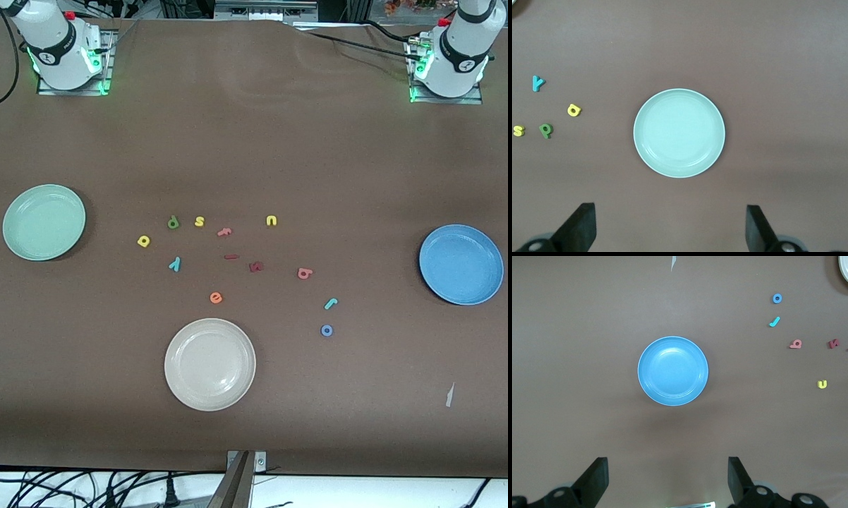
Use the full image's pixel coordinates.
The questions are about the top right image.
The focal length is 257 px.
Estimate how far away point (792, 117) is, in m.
0.566
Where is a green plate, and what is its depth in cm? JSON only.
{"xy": [680, 132], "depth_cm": 57.3}
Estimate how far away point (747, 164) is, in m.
0.587
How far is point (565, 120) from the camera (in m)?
0.582
